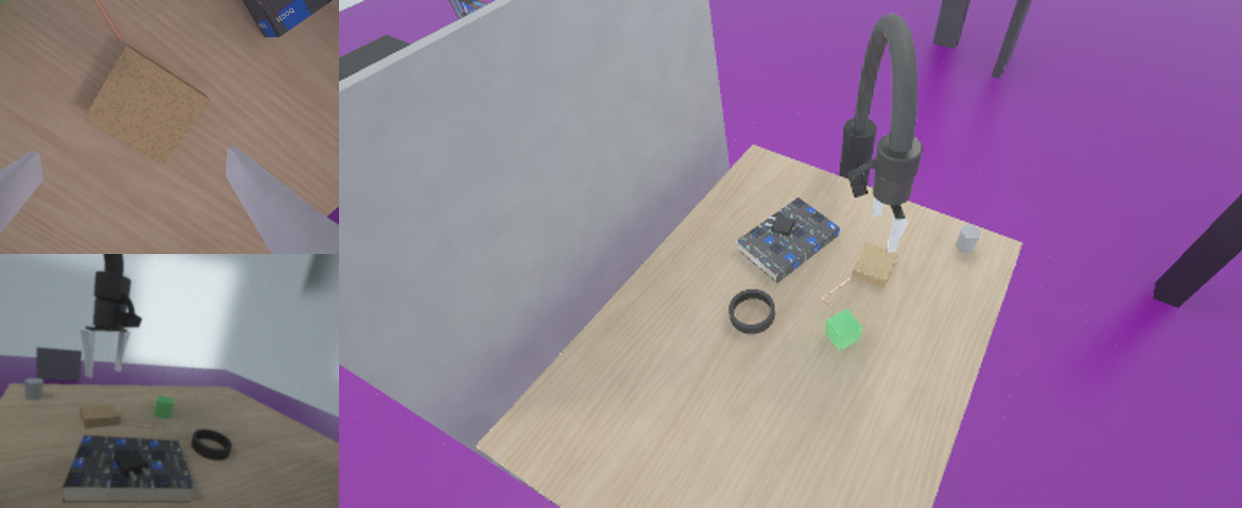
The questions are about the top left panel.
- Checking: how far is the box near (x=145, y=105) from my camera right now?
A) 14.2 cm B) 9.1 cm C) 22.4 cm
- C)
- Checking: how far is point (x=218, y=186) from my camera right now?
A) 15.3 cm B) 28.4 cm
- B)
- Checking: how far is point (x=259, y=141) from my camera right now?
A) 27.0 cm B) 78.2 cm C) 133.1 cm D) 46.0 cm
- A)
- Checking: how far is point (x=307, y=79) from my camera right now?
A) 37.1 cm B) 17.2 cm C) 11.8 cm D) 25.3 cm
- D)
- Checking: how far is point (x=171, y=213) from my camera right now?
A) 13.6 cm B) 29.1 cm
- B)
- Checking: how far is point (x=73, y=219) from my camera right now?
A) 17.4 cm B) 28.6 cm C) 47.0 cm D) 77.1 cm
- B)
